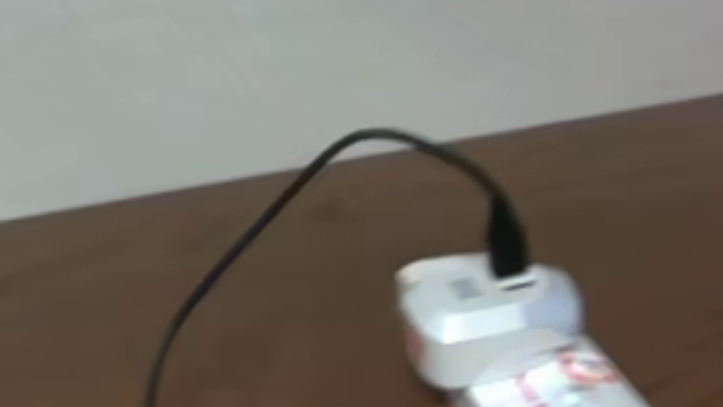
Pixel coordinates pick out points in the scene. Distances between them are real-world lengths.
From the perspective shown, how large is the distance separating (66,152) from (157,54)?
10.1 cm

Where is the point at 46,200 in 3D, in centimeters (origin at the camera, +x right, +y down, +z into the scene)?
(-24.0, -0.3, 59.6)

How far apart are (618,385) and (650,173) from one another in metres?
0.261

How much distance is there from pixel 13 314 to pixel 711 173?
44.8 cm

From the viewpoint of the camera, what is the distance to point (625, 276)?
468mm

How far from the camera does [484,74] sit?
0.644 meters

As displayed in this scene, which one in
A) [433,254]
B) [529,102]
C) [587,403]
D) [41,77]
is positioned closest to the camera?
[587,403]

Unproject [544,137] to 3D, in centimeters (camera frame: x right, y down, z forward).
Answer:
(13.0, -4.7, 64.9)

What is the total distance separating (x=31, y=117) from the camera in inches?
22.38

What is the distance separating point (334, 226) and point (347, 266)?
0.052 metres

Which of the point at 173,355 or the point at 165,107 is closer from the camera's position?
the point at 173,355

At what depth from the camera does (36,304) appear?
481 millimetres

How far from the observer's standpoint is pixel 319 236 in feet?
1.750

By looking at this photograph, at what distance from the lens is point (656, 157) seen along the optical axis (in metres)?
0.600

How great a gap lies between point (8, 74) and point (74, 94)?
0.158 ft

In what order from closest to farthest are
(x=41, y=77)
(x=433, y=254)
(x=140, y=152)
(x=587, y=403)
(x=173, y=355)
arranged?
(x=587, y=403) < (x=173, y=355) < (x=433, y=254) < (x=41, y=77) < (x=140, y=152)

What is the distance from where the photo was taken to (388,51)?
0.617 metres

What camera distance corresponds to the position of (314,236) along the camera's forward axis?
534 millimetres

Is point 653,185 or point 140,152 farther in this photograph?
point 140,152

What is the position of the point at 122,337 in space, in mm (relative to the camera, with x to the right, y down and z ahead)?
(-134, 75, 444)

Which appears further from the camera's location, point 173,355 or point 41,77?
point 41,77

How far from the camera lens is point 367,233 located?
0.532m

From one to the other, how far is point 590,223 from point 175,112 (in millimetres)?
289
